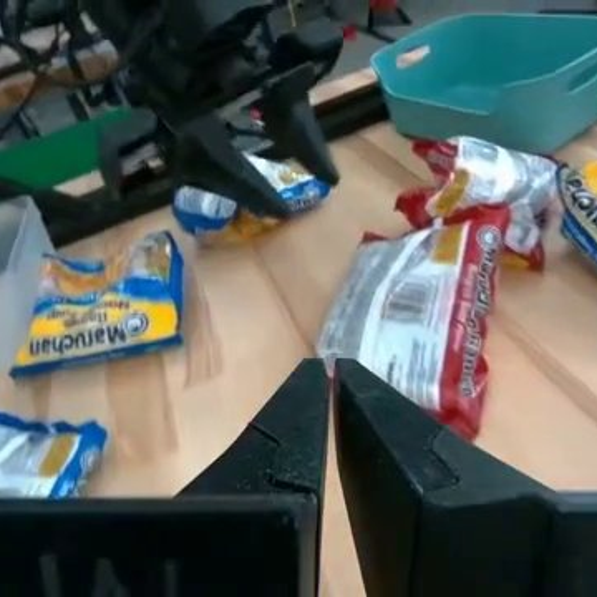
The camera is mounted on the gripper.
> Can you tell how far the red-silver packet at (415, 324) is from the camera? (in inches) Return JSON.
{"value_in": 12.0}
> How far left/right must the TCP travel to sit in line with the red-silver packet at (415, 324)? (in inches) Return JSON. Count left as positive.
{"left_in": -2.4}
